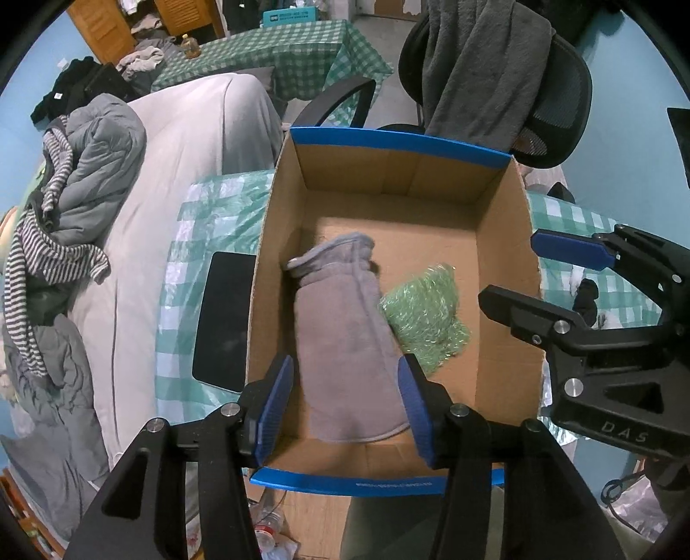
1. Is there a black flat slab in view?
Yes.
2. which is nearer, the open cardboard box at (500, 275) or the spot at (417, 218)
The open cardboard box at (500, 275).
